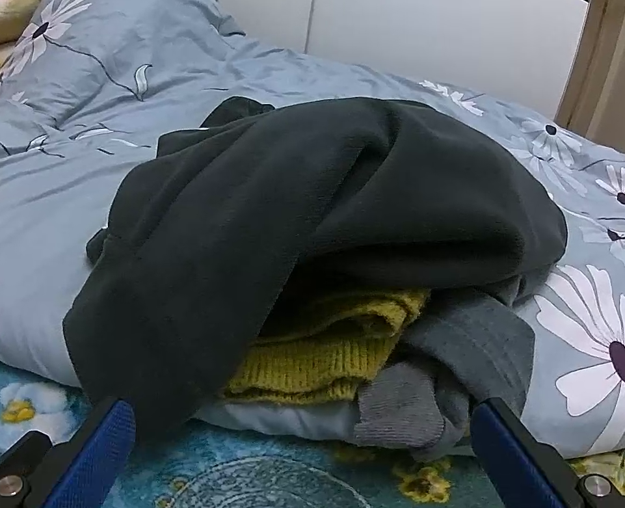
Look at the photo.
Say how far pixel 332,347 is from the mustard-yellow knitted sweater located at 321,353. 7 mm
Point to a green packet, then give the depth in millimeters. Green packet not visible
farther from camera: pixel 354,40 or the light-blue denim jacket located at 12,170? Not found
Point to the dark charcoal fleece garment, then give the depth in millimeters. 302,217, 175 mm
